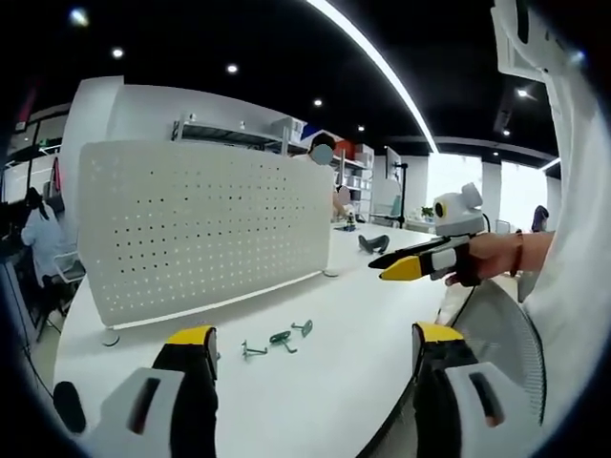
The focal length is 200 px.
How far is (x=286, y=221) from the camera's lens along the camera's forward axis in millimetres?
556

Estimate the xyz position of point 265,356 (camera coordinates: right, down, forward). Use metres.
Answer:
(-0.077, 0.212, 0.299)

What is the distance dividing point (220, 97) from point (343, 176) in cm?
269.6

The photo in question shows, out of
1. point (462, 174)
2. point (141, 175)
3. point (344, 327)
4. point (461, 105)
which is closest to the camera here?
point (141, 175)

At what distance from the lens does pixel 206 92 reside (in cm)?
211.8

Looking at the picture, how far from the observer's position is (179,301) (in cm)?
35.9

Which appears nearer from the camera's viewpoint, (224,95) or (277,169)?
(277,169)

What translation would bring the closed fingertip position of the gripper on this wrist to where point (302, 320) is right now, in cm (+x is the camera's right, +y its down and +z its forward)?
(-1.6, 14.1, 29.8)

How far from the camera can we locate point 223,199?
1.339ft

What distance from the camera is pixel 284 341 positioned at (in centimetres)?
34.5

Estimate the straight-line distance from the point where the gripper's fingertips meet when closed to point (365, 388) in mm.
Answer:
230

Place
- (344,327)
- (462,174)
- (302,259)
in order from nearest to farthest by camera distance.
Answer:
(344,327) < (302,259) < (462,174)

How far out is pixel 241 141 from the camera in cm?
265.8

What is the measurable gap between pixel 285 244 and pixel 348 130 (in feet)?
16.162

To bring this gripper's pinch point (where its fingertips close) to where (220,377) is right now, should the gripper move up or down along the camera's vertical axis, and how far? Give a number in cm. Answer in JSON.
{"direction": "down", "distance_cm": 17.0}

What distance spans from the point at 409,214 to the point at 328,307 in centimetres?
370.2

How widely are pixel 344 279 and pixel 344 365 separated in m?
0.394

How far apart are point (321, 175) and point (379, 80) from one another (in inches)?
120.33

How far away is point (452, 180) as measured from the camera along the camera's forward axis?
4380mm

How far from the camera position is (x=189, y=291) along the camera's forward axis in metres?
0.376

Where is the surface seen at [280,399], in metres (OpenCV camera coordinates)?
(-0.042, 0.231, 0.210)

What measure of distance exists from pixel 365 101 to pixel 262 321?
4072mm

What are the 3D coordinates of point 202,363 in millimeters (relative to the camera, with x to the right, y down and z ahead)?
(-46, 55, 65)

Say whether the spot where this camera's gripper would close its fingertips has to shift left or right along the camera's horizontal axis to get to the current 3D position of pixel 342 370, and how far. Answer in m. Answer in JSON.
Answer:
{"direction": "right", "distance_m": 0.054}

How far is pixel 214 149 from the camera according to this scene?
1.196 feet

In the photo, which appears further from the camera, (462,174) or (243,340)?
(462,174)

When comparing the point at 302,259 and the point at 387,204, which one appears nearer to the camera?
the point at 302,259
